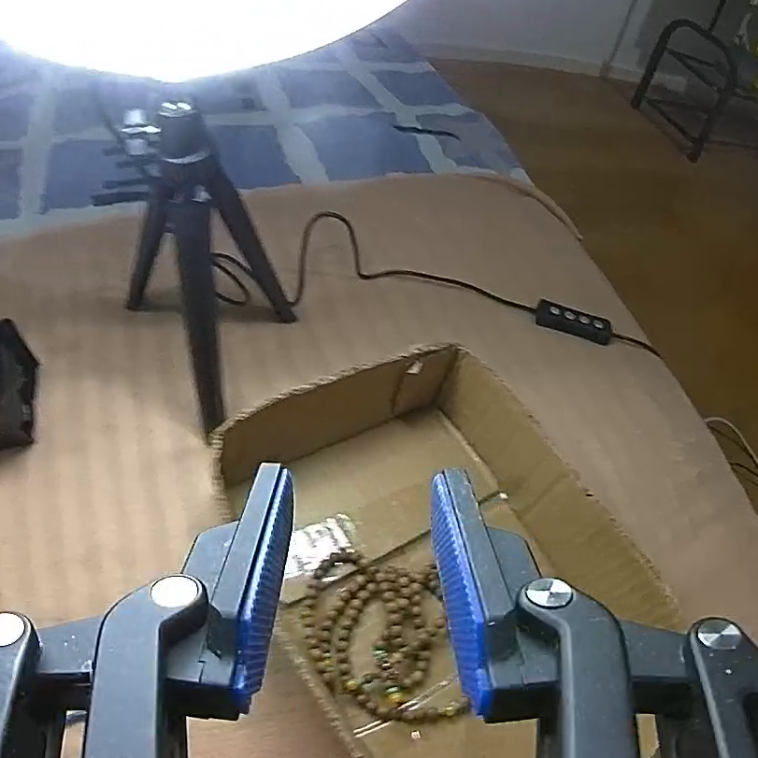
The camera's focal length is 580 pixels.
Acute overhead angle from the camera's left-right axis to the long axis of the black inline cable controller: 12 degrees
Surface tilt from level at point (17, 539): 0 degrees
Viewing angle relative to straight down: 38 degrees
